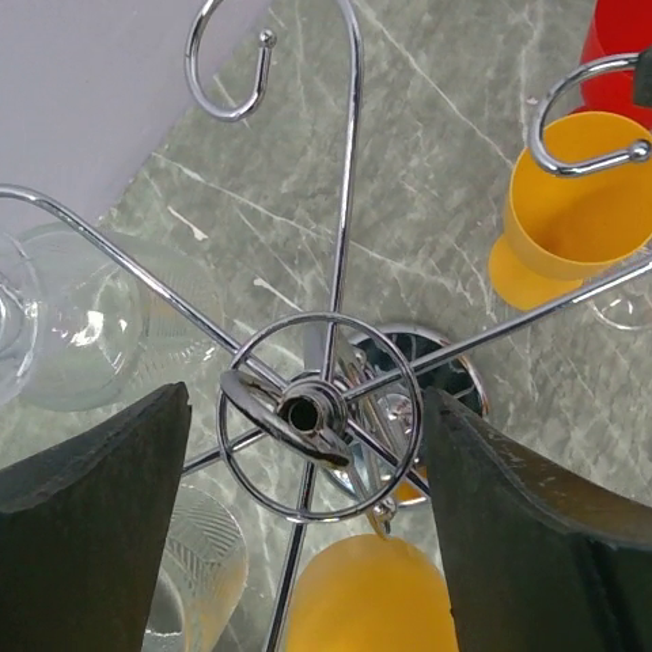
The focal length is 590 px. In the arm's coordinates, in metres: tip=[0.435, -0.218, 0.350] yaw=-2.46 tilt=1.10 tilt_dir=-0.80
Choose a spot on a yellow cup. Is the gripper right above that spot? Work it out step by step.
Yellow cup: at (582, 220)
Going straight down, the gripper lands at: (303, 398)
Offset right in the picture ≈ 0.134 m
Offset up in the picture ≈ 0.140 m
Picture right, in the arm's axes = (cos(yaw), sin(yaw)) = (cos(-2.46), sin(-2.46)) = (-0.777, -0.630)
Picture up, in the arm's axes = (-sin(yaw), cos(yaw)) = (0.630, -0.777)
Move = offset right × picture right + offset up × picture up = 0.134 × (-0.777, -0.630) + 0.140 × (0.630, -0.777) = (-0.016, -0.193) m
Goal = tip + move = (0.435, -0.218) + (-0.016, -0.193) = (0.419, -0.411) m
Length of the move = √((-0.016)² + (-0.193)²) = 0.194 m
Lined up (within 0.02 m)? 0.194 ≥ 0.02, so no
